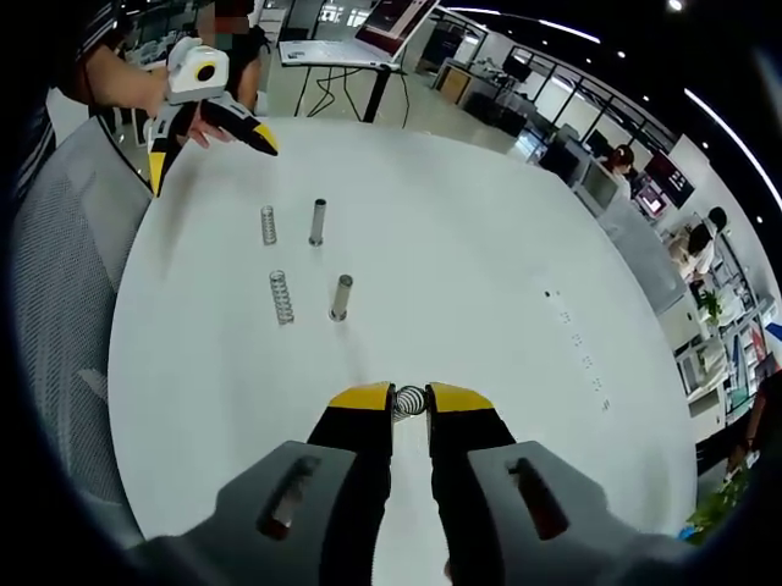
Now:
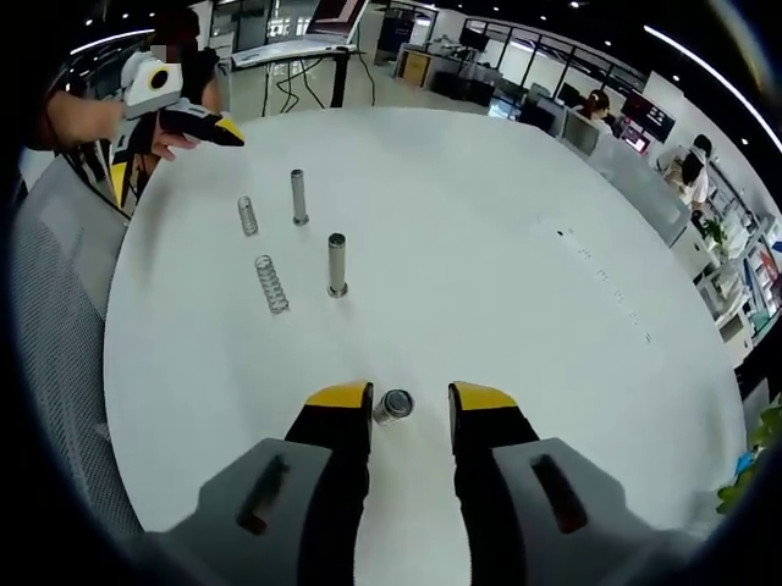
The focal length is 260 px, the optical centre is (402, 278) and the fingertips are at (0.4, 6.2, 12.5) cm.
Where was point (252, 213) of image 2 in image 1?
[273, 223]
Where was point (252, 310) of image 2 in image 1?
[259, 317]
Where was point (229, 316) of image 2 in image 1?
[239, 318]
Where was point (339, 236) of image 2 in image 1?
[348, 277]
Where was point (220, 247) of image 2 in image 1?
[239, 249]
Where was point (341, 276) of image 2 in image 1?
[343, 305]
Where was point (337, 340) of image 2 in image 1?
[331, 358]
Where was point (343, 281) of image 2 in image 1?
[344, 309]
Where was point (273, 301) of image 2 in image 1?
[281, 313]
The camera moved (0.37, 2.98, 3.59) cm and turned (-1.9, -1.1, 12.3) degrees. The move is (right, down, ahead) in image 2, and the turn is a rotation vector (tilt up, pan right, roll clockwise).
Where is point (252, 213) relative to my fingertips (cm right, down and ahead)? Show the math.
Match in image 1: (273, 223)
Lens distortion: too large to triangulate
Depth ≈ 24.6 cm
Right of the camera ≈ -16.6 cm
Down from the camera ≈ -7.3 cm
Offset = (right, down, depth) − fingertips = (-16.6, -7.3, 24.6) − (0.4, 6.2, 12.5) = (-17.0, -13.5, 12.1) cm
Between the fingers? no
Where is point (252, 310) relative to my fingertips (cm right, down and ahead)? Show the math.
Match in image 1: (259, 317)
Lens distortion: too large to triangulate
Depth ≈ 18.2 cm
Right of the camera ≈ -12.0 cm
Down from the camera ≈ 2.6 cm
Offset = (right, down, depth) − fingertips = (-12.0, 2.6, 18.2) − (0.4, 6.2, 12.5) = (-12.4, -3.6, 5.7) cm
Between the fingers? no
